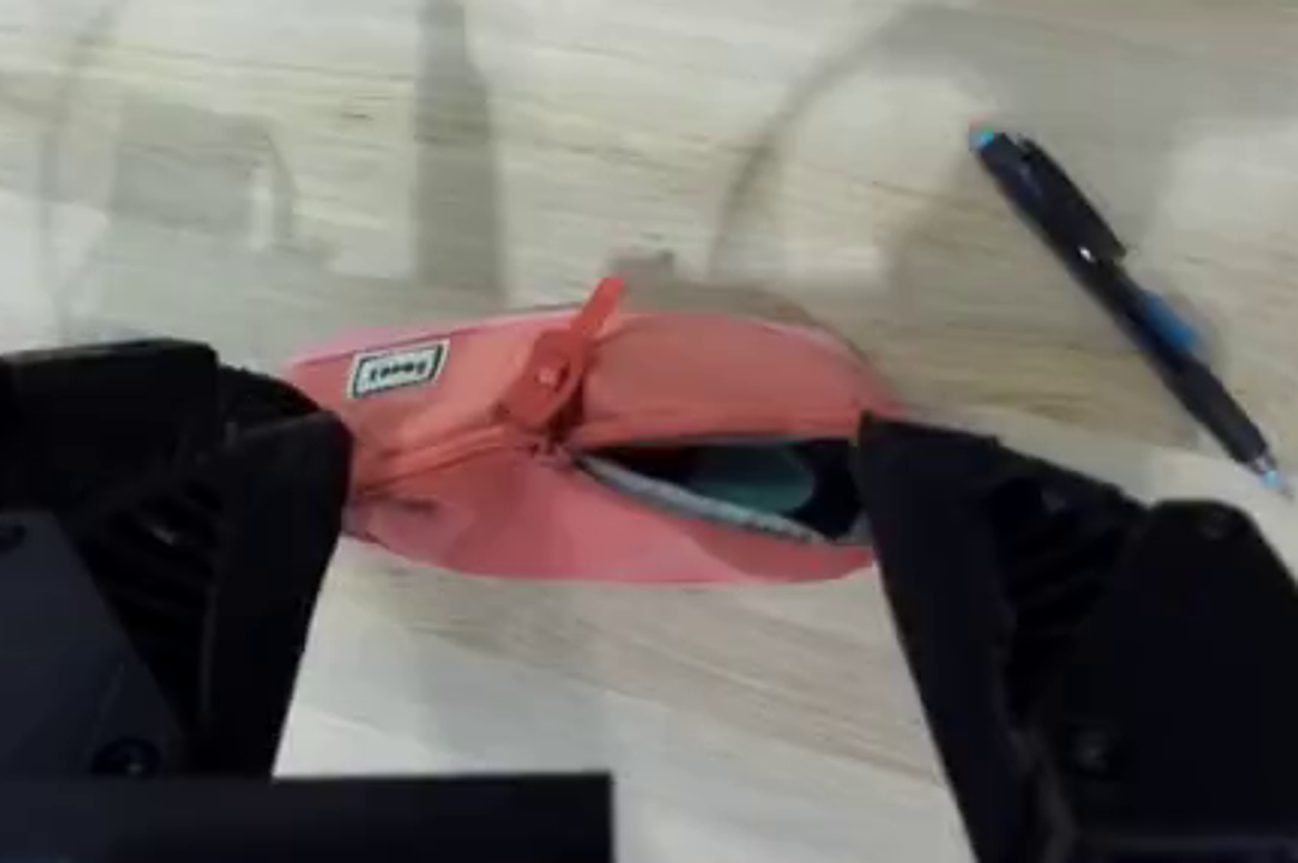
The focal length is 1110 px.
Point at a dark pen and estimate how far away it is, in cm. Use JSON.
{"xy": [1021, 170], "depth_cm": 34.4}
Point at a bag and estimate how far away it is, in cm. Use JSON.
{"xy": [599, 442], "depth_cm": 31.0}
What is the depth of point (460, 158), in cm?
39.9
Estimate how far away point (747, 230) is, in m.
0.376
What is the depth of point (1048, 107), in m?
0.347
